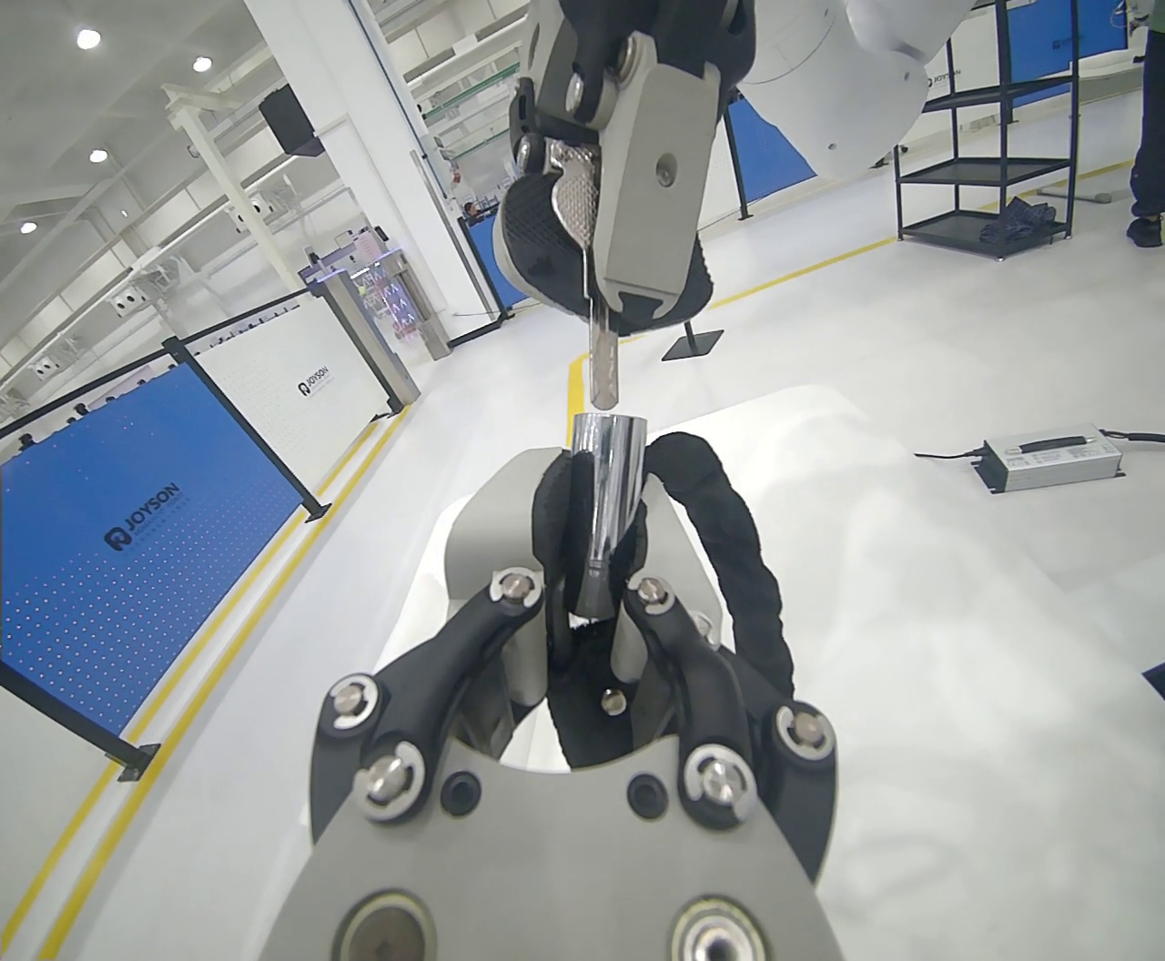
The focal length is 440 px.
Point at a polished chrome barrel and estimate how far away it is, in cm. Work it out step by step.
Position in the image: (608, 445)
Opposite edges: (596, 619), (610, 414)
Span in pixels = sqrt((610 - 596)^2 + (619 - 414)^2) = 205 px
Real span ≈ 4.9 cm
Distance = focal length * real span / span in pixels = 440 * 4.9 / 205 = 10.5 cm
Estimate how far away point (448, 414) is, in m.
3.250
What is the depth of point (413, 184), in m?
4.140
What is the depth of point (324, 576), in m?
2.037
